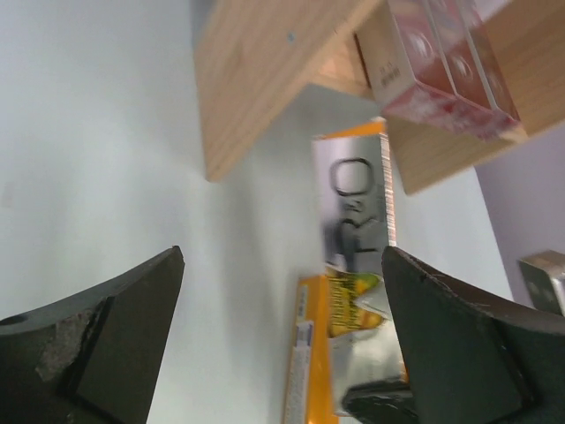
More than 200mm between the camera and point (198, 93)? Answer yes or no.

yes

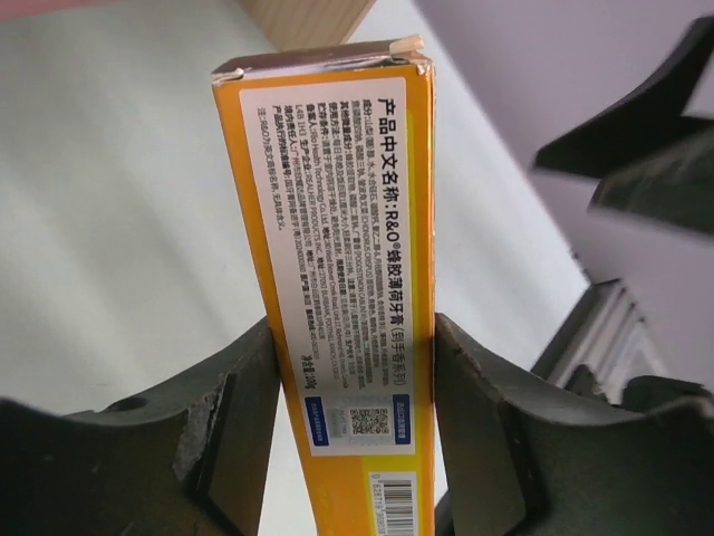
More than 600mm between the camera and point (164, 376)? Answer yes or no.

no

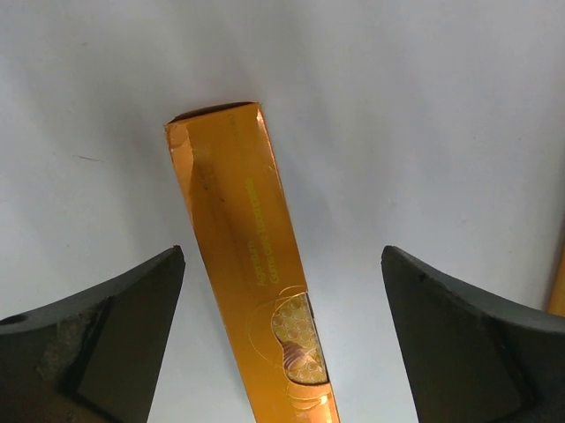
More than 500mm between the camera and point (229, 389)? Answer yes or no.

no

